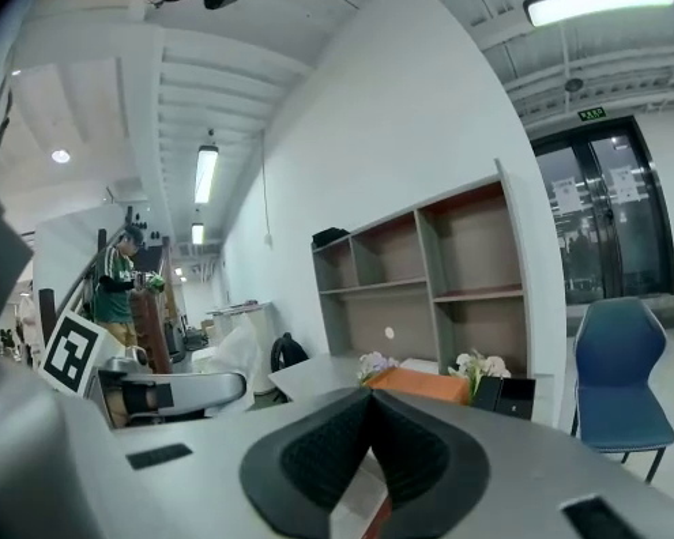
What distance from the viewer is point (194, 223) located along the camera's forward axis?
3.55m

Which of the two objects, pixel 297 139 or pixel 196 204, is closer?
pixel 297 139

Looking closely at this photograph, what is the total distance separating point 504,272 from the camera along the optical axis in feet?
1.56

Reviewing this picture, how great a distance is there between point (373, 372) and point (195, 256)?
5.51 m

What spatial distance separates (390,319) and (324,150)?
3.419 ft

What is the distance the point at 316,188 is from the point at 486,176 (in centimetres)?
97.8

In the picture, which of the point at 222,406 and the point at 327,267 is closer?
the point at 222,406

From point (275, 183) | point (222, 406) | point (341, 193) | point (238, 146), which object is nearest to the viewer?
point (222, 406)

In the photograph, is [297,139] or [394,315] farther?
[297,139]

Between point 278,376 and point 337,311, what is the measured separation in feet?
1.45

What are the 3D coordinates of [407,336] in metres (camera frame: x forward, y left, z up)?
(0.780, -0.290, -0.280)

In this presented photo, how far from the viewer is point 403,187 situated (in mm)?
748

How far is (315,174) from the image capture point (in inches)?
49.64

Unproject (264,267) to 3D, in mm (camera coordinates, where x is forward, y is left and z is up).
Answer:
(2162, 768, 27)

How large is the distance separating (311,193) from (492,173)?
1.05 m

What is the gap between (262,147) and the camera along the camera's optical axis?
7.084 feet

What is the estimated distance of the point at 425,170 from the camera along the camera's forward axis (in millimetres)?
665

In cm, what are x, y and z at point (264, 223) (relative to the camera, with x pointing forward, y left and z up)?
(207.9, 74.5, 46.9)

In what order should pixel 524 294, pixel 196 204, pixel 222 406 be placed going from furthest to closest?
1. pixel 196 204
2. pixel 524 294
3. pixel 222 406

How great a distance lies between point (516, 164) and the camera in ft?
1.37

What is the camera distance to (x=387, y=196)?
0.82 m

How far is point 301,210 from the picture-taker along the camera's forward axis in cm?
142.1

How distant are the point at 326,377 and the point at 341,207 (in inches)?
32.59
